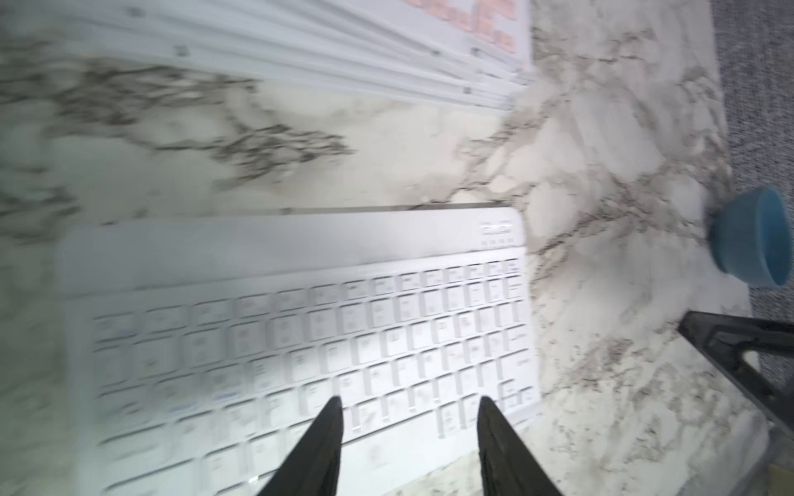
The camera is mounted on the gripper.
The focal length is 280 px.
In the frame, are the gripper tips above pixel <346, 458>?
yes

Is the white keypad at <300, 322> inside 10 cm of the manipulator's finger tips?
yes

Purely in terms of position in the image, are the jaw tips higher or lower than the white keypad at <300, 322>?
lower

